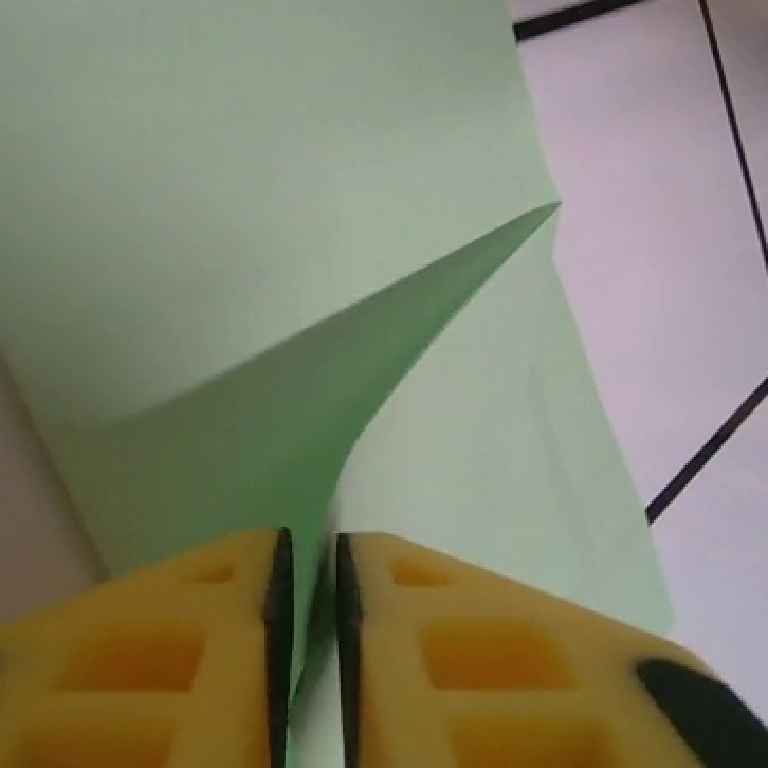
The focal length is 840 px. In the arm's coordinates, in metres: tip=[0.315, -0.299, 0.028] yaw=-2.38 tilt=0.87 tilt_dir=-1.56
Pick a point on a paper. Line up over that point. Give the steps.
Paper: at (159, 70)
Spot straight below the gripper: (220, 543)
Offset right in the picture ≈ -0.011 m
Offset up in the picture ≈ 0.061 m
Picture right, in the arm's axes = (cos(yaw), sin(yaw)) = (cos(-2.38), sin(-2.38)) = (-0.724, -0.690)
Picture up, in the arm's axes = (-sin(yaw), cos(yaw)) = (0.690, -0.724)
Move = offset right × picture right + offset up × picture up = -0.011 × (-0.724, -0.690) + 0.061 × (0.690, -0.724) = (0.050, -0.037) m
New position = tip + move = (0.315, -0.299) + (0.050, -0.037) = (0.365, -0.336) m
Distance to move = √(0.050² + (-0.037)²) = 0.062 m
Lined up before the move (within 0.02 m)? 0.062 ≥ 0.02, so no
